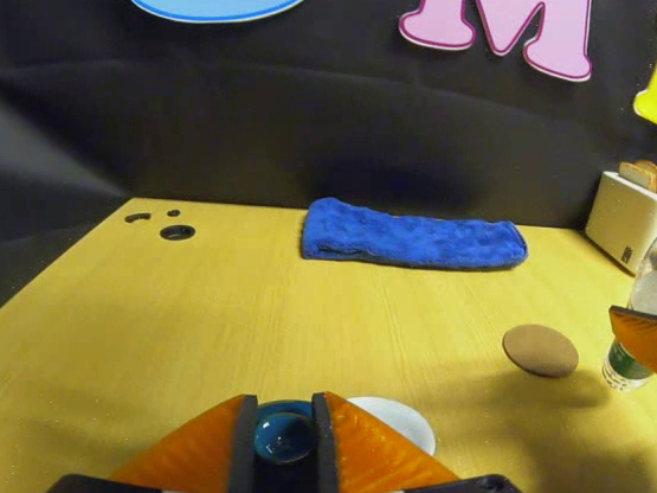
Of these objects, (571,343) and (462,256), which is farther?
(462,256)

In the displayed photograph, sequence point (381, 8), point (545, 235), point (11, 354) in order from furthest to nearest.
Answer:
point (545, 235) → point (381, 8) → point (11, 354)

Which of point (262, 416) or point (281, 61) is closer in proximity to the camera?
point (262, 416)

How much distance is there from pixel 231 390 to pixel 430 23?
0.577 metres

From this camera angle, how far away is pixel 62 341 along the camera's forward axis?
0.954ft

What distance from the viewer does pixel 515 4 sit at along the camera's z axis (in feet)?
1.371

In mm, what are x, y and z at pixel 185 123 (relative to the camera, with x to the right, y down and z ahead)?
(-220, -217, 525)

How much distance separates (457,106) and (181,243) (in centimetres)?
49.4

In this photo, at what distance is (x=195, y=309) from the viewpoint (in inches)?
15.19

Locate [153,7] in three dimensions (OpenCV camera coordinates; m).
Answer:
(-0.231, -0.376, 0.379)

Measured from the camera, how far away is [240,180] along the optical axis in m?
0.609

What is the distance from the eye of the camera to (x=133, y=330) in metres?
0.336

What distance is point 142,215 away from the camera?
0.602 metres

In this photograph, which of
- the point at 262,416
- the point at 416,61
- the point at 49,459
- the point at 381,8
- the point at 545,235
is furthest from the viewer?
the point at 545,235

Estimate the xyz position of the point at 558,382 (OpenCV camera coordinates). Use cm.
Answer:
(24.8, 16.4, 32.0)

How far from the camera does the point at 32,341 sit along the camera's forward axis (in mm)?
277

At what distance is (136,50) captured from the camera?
427 millimetres

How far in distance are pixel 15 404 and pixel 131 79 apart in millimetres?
513

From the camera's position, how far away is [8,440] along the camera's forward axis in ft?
0.551

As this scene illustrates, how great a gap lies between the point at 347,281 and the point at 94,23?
56.7 cm

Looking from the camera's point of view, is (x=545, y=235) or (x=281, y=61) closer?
(x=281, y=61)

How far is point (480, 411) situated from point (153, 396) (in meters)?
0.281

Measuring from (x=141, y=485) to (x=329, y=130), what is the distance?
56.2 cm
